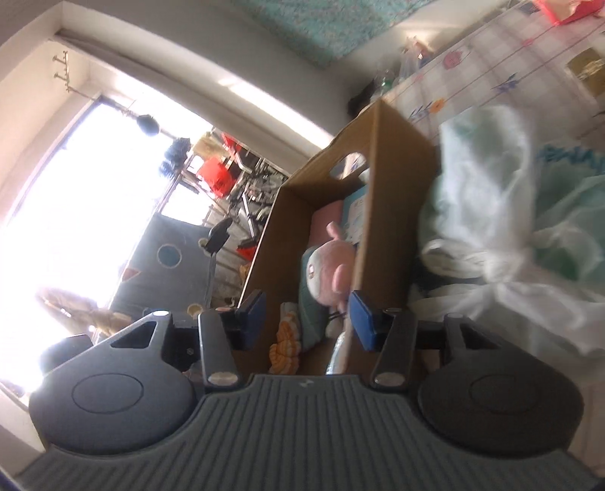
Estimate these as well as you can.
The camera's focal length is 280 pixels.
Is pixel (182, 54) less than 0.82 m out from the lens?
no
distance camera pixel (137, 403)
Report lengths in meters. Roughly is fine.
0.04 m
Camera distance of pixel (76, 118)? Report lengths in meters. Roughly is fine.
2.44 m
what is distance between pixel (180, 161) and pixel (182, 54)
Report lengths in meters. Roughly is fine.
1.42 m
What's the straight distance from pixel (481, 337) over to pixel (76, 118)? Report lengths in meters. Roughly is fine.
4.05 m
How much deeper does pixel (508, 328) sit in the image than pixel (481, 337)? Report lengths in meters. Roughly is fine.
0.07 m
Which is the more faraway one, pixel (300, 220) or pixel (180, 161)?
pixel (180, 161)
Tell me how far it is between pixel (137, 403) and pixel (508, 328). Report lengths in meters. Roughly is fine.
0.19 m
